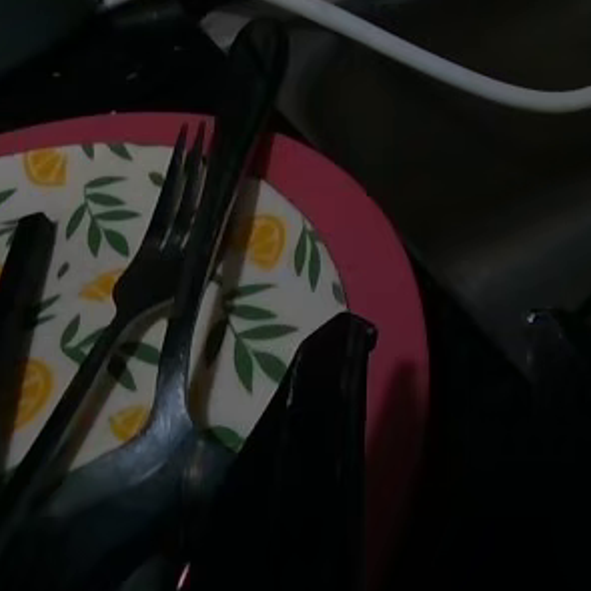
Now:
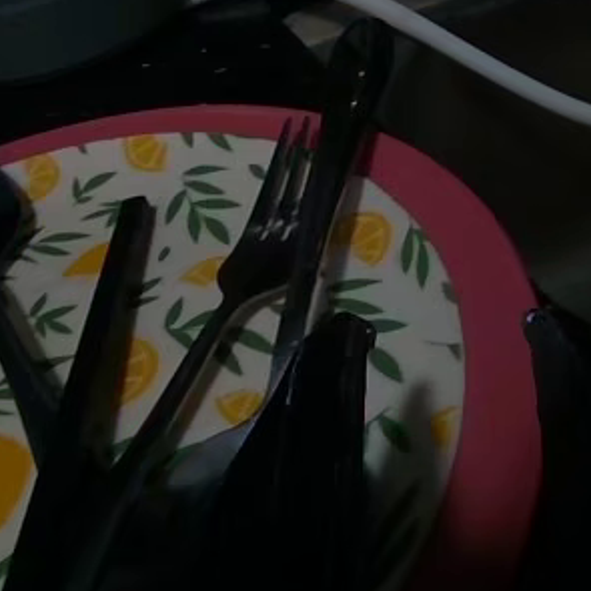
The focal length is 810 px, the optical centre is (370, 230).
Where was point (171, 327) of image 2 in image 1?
[66, 346]
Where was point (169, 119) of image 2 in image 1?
[71, 130]
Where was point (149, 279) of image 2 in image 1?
[47, 297]
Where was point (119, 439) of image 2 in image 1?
[9, 466]
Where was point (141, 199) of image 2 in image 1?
[39, 215]
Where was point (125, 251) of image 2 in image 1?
[20, 270]
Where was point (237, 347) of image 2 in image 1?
[132, 362]
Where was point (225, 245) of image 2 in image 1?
[124, 257]
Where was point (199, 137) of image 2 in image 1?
[99, 148]
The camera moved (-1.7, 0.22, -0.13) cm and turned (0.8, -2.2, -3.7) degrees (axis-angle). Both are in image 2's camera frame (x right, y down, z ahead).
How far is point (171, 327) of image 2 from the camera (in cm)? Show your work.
Match in image 1: (66, 346)
Lens distortion: small
With the camera's turn undone = (66, 346) rotated by (-0.8, 2.2, 3.7) degrees = (93, 337)
Shift in x = 93 - 171 = -78 px
Pixels from centre = 93 - 370 = -277 px
Depth = (focal length × move right - pixels from centre × move ahead) / shift = (810 × (-1.7) - (-277) × (-0.13)) / (-78) = (-1377 - 36.01) / (-78) = -1413.01 / (-78) = 18.1 cm
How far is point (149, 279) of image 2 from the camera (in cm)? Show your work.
Match in image 1: (47, 297)
Lens distortion: small
With the camera's turn undone = (47, 297) rotated by (-0.8, 2.2, 3.7) degrees = (78, 288)
Shift in x = 78 - 149 = -71 px
Pixels from centre = 78 - 370 = -292 px
Depth = (focal length × move right - pixels from centre × move ahead) / shift = (810 × (-1.7) - (-292) × (-0.13)) / (-71) = (-1377 - 37.96) / (-71) = -1414.96 / (-71) = 19.9 cm
